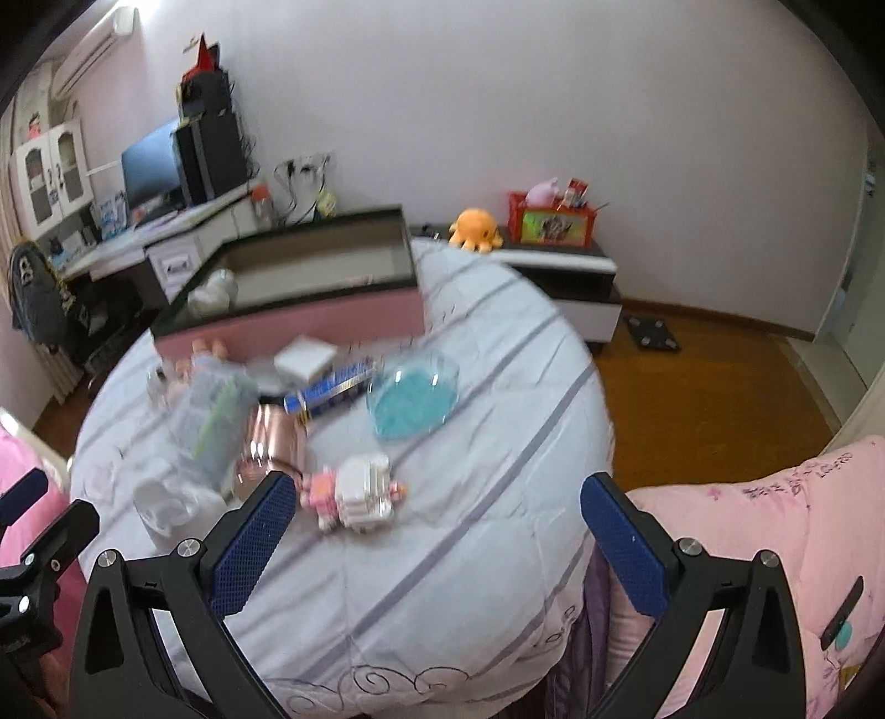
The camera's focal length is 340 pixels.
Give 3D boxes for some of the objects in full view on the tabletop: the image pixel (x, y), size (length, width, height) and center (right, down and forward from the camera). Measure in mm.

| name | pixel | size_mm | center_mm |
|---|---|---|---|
| pink and white toy | [360, 495] | [57, 39, 22] | [-50, 79, 175] |

